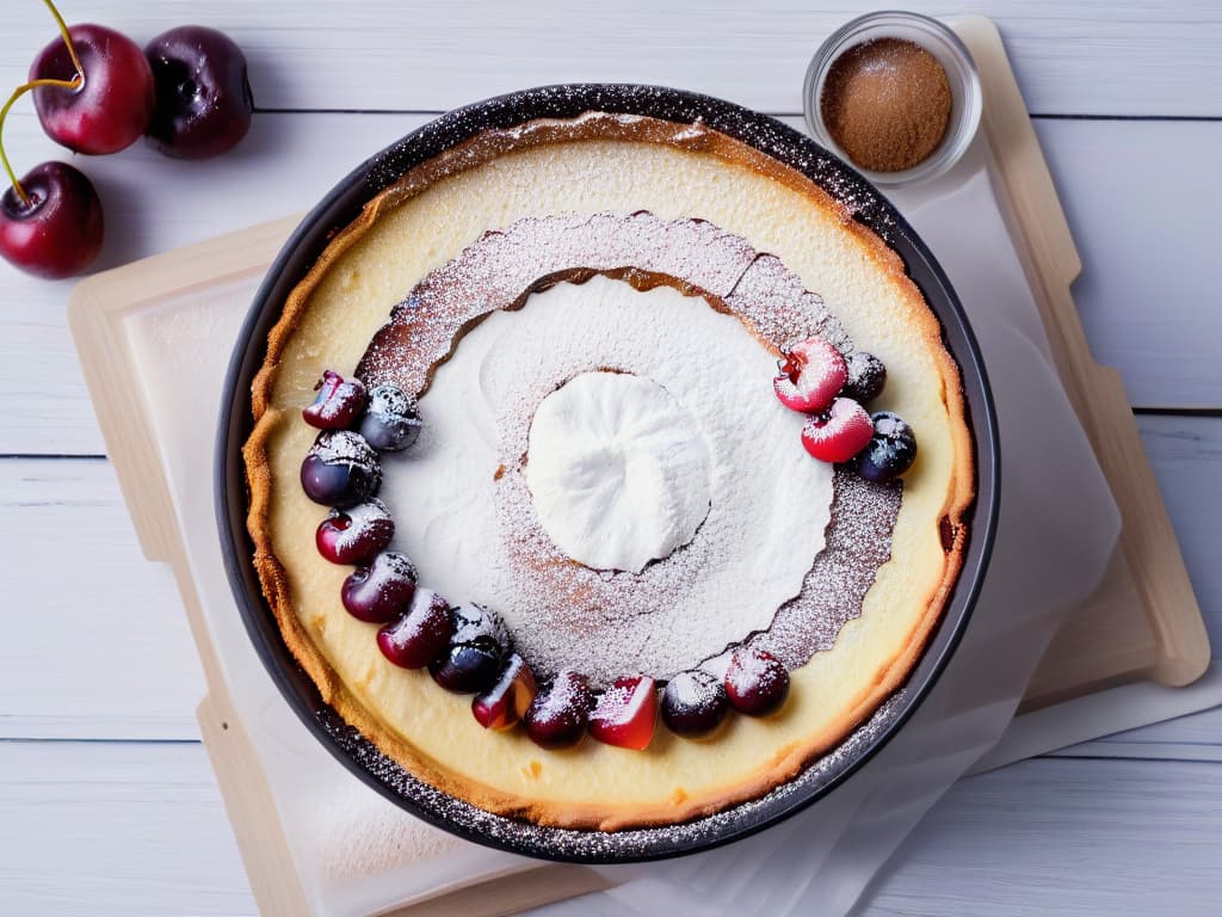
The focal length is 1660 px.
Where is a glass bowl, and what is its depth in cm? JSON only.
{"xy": [931, 44], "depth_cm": 51.7}
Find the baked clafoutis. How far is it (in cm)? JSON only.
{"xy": [605, 473], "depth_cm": 43.5}
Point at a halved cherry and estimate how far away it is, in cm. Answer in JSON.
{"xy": [838, 431], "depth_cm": 42.8}
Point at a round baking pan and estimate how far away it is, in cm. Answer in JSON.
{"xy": [240, 434], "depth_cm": 43.7}
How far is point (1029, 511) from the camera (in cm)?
50.8
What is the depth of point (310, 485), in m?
0.430
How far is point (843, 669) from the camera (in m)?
0.442
